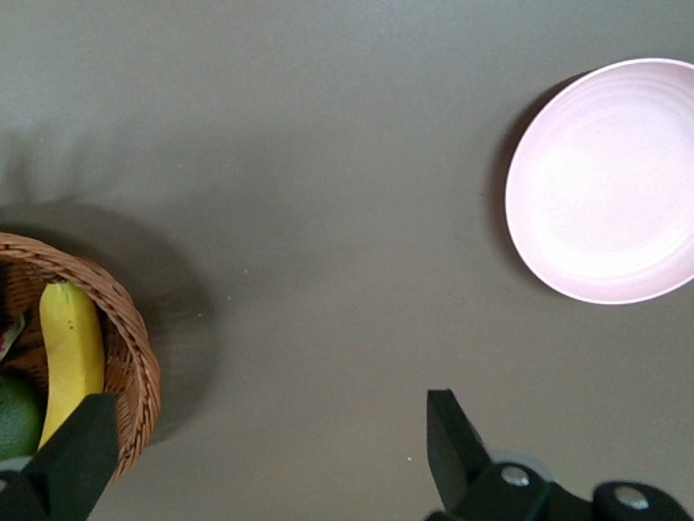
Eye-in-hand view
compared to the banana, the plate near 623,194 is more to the right in this shot.
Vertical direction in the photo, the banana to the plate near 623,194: up.
